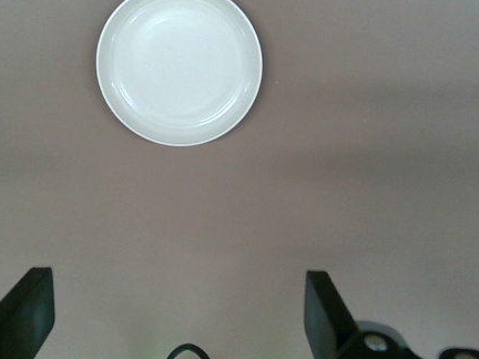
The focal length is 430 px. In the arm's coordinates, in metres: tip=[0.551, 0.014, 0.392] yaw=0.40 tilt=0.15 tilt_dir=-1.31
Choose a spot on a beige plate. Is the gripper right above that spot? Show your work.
Beige plate: at (179, 62)
Where the gripper would land: (205, 88)
Error right in the picture ≈ -0.033 m
Error up in the picture ≈ 0.033 m
Picture right, in the arm's axes = (cos(yaw), sin(yaw)) = (cos(0.40), sin(0.40)) = (0.921, 0.389)
Picture up, in the arm's axes = (-sin(yaw), cos(yaw)) = (-0.389, 0.921)
Move = error right · picture right + error up · picture up = -0.033 · (0.921, 0.389) + 0.033 · (-0.389, 0.921) = (-0.043, 0.018) m
Target = tip + move = (0.551, 0.014) + (-0.043, 0.018) = (0.508, 0.032) m
Distance to move = √((-0.043)² + 0.018²) = 0.047 m
Lined up (within 0.02 m)? 0.047 ≥ 0.02, so no
